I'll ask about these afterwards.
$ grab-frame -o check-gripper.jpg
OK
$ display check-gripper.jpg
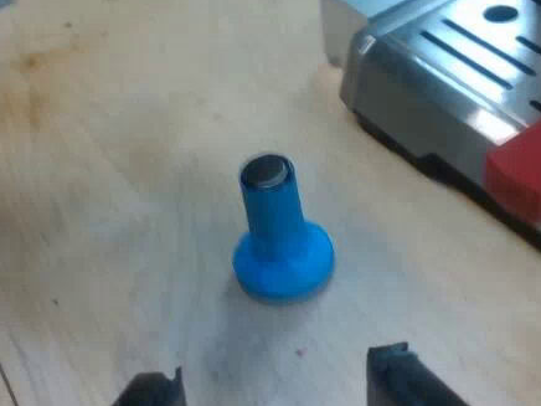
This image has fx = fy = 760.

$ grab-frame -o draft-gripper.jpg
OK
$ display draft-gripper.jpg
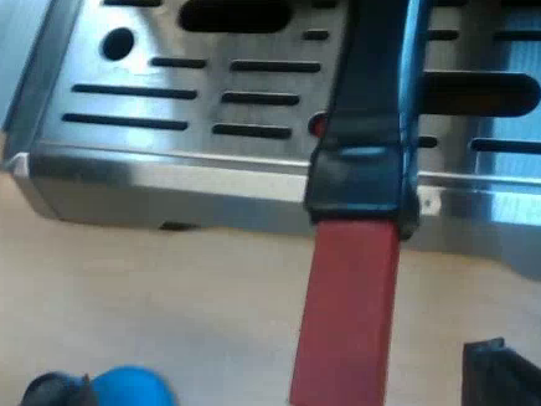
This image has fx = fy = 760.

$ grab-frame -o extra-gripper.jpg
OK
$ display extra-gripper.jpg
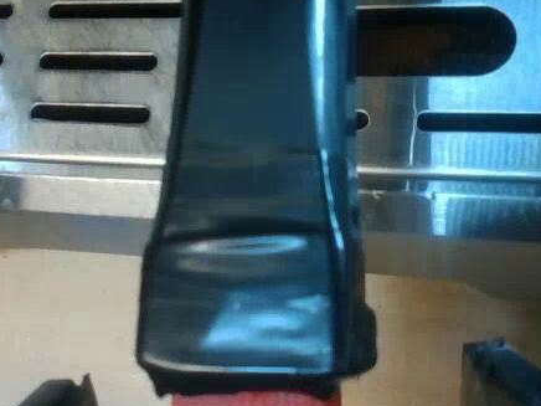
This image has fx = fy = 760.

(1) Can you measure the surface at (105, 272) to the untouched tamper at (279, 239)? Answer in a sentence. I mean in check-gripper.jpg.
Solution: From the surface at (105, 272) to the untouched tamper at (279, 239) it is 10.6 cm.
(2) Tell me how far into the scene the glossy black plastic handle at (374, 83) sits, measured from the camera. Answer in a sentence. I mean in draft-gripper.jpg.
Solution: The range from the camera to the glossy black plastic handle at (374, 83) is 19.3 cm.
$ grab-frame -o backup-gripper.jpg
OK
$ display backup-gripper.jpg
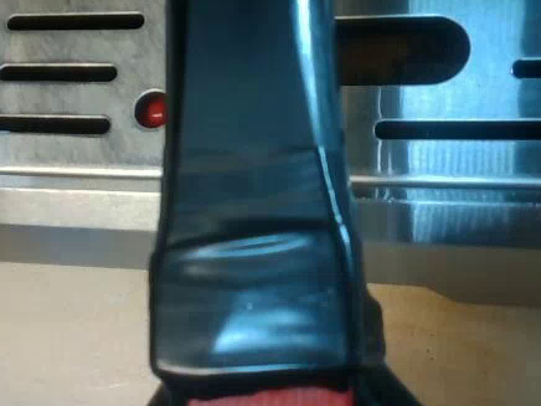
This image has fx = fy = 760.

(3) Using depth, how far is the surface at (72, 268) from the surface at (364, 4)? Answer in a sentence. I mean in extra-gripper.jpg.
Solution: The surface at (72, 268) and the surface at (364, 4) are 13.6 cm apart.
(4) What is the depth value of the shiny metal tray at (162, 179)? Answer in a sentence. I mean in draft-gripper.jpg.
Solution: Seen from the camera, the shiny metal tray at (162, 179) lies at a depth of 33.2 cm.
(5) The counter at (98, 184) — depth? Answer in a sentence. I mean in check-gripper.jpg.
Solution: Looking through the camera, the counter at (98, 184) is about 45.1 cm away.
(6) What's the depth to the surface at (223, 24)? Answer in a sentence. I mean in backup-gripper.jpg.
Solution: In camera coordinates, the surface at (223, 24) has a depth of 10.3 cm.
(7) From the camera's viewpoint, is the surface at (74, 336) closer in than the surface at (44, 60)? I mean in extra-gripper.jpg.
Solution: nope
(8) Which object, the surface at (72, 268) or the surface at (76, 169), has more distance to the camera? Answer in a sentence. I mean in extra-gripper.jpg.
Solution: Between the surface at (72, 268) and the surface at (76, 169), the more distant from the lens is the surface at (72, 268).
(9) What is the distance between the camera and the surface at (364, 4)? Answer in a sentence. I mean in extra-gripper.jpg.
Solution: From the lens, the surface at (364, 4) is about 20.4 cm away.
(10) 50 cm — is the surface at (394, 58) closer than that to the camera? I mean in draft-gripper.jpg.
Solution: yep
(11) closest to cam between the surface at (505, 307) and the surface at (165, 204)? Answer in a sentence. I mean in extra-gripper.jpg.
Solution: Comparing how far the surface at (505, 307) and the surface at (165, 204) are from the camera, the nearer is the surface at (165, 204).
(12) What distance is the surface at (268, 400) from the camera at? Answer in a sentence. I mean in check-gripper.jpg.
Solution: From where the picture was taken, the surface at (268, 400) is about 33.3 cm away.
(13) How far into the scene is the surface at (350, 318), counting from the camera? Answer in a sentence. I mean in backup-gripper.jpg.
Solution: In camera coordinates, the surface at (350, 318) has a depth of 9.3 cm.
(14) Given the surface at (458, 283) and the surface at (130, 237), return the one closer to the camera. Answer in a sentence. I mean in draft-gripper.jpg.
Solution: Of the surface at (458, 283) and the surface at (130, 237), the lower depth value goes to the surface at (458, 283).
